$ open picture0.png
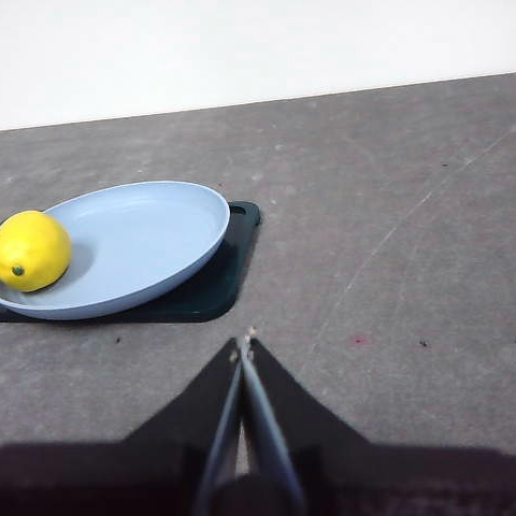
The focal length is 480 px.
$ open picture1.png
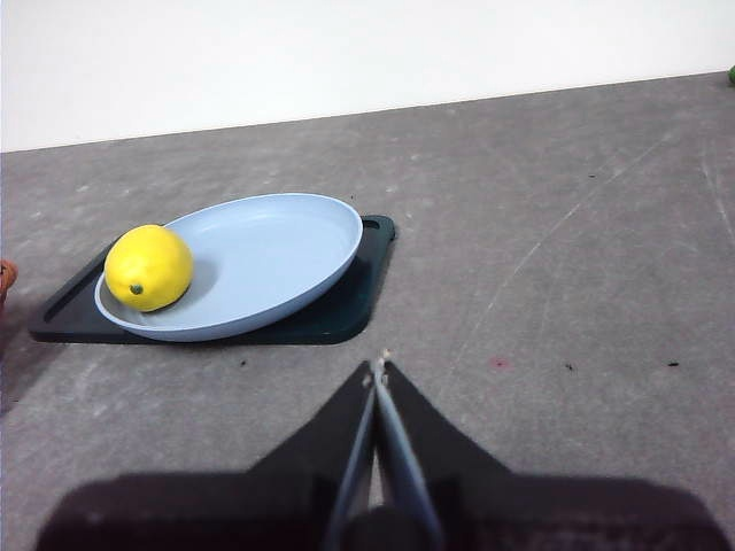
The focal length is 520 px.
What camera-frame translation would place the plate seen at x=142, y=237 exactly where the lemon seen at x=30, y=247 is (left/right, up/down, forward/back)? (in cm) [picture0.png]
6.5 centimeters to the left, 1.1 centimeters down and 7.2 centimeters back
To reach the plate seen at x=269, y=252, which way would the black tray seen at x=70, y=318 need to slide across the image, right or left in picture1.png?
right
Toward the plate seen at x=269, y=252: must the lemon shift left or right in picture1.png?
right
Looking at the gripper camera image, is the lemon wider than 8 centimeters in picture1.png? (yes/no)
no
